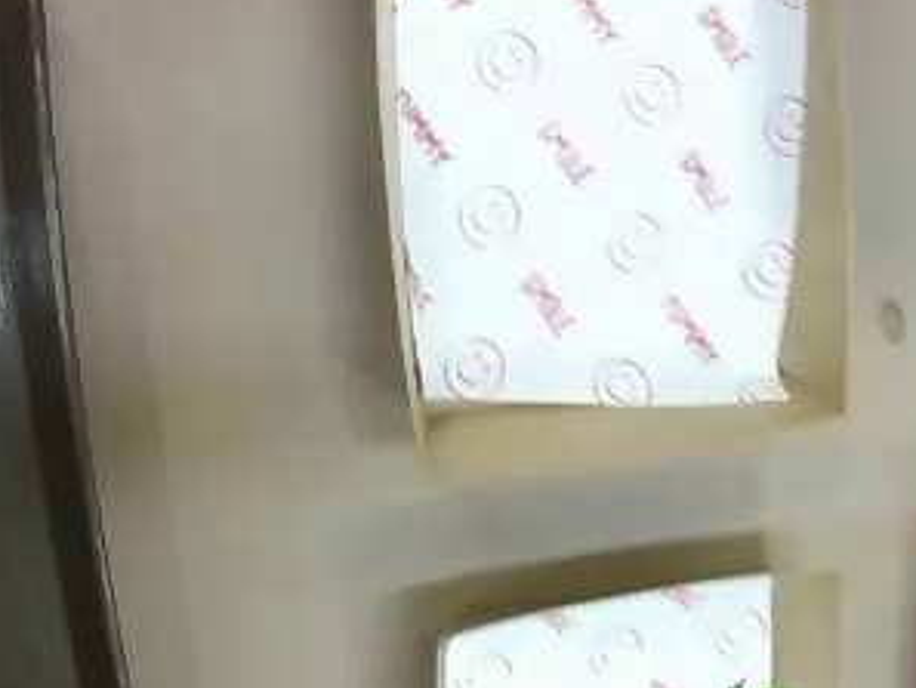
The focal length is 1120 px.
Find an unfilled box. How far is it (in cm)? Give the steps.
Pixel: (652, 365)
Opposite edges: (388, 207), (843, 169)
Size in the image = √((843 − 388)² + (207 − 169)²) = 457 px
True size ≈ 13.4 cm
Distance from the camera = focal length × true size / size in the image = 1120 × 13.4 / 457 = 32.8 cm
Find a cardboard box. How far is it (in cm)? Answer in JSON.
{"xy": [473, 442], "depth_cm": 32.4}
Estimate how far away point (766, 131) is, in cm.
32.4
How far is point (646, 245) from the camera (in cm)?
32.9
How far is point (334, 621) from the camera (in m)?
0.330
